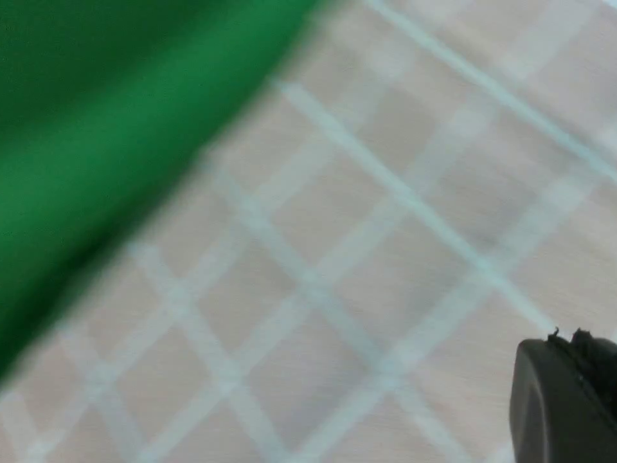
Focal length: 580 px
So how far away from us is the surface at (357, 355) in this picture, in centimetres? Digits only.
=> 18
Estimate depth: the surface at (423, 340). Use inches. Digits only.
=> 7
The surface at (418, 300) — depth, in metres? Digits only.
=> 0.17
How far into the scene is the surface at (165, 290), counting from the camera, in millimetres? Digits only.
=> 217
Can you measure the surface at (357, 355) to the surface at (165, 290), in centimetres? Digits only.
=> 8
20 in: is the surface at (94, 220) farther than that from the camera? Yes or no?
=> no
